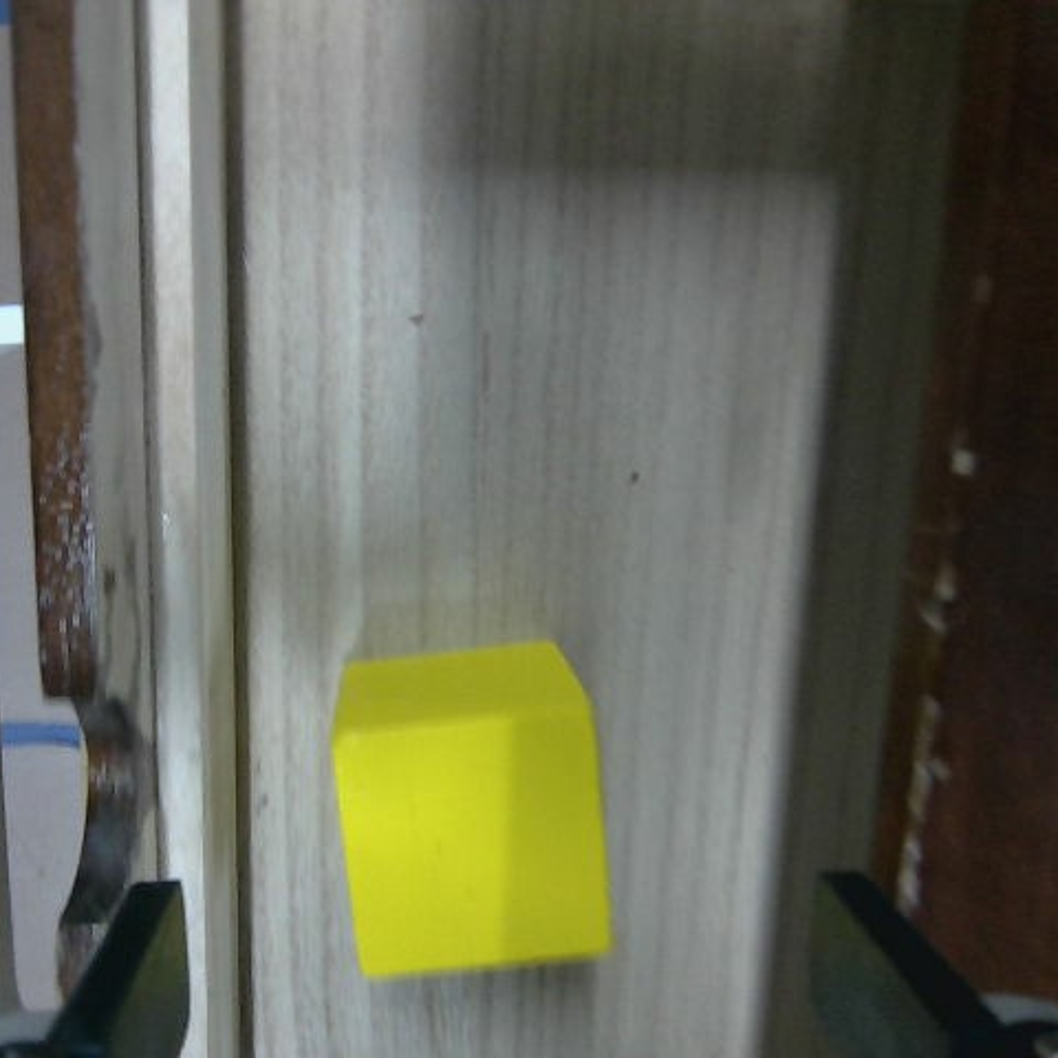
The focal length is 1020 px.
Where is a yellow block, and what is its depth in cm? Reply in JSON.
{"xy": [461, 750], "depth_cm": 18.8}
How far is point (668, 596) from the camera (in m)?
0.235
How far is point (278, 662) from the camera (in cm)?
23.4
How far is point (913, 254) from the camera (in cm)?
22.3
